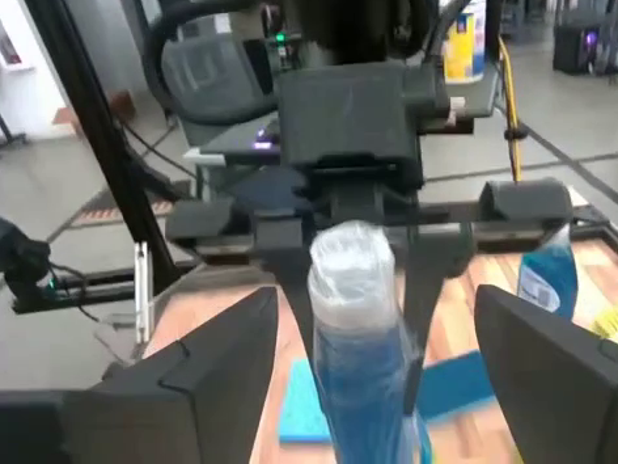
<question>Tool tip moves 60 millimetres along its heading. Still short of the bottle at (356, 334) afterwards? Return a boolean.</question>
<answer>false</answer>
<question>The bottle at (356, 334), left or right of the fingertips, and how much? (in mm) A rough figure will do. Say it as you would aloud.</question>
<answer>five millimetres to the left</answer>
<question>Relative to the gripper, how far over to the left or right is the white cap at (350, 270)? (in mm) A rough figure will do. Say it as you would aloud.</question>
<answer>seven millimetres to the left</answer>
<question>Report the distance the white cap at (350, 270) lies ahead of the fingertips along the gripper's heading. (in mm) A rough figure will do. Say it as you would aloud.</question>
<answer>thirty-two millimetres</answer>
